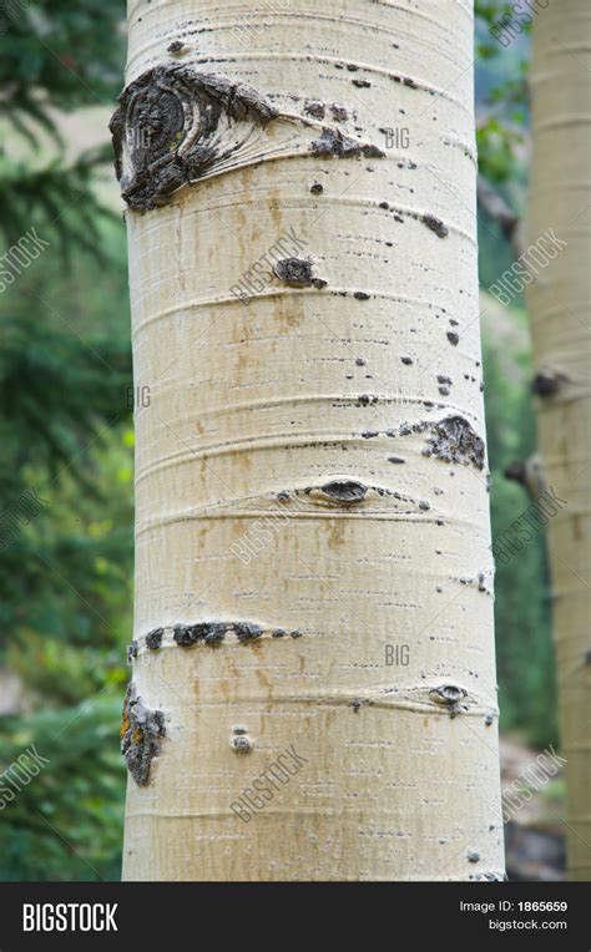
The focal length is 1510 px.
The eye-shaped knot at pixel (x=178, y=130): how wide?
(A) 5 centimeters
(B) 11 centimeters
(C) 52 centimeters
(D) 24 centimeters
(B)
